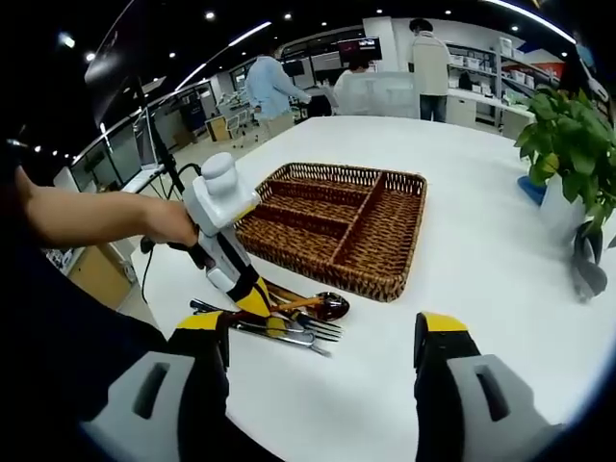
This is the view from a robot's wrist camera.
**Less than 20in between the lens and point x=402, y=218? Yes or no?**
yes

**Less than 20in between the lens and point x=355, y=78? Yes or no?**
no

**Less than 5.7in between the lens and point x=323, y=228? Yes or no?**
no

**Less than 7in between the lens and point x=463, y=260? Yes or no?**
no

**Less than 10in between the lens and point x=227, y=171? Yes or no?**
yes

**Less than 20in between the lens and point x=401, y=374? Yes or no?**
yes

